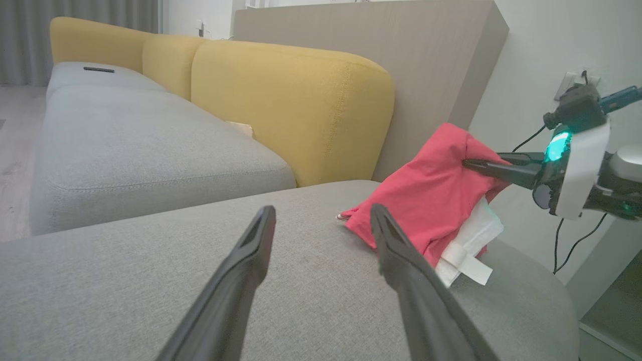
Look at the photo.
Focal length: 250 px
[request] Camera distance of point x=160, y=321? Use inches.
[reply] around 7.4 in
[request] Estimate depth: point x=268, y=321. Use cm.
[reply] around 20.8 cm
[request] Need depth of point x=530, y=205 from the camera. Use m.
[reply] around 0.828 m
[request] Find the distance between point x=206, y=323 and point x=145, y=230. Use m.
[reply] around 0.300 m
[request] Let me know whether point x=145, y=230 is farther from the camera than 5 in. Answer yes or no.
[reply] yes
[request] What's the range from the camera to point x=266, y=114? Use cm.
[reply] around 87.8 cm
